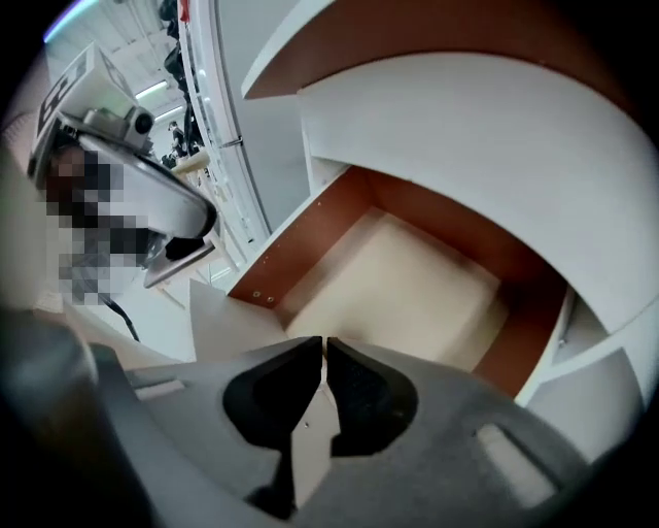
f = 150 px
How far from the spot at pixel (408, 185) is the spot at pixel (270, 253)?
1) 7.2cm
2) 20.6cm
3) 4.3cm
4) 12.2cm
2
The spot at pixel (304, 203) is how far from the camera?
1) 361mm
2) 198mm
2
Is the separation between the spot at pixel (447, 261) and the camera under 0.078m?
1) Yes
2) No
2
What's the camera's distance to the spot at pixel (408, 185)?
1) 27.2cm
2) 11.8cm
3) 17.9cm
3
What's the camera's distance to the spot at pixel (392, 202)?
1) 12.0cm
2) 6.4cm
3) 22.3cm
3
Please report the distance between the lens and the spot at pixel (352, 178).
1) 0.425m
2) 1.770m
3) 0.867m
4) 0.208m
4
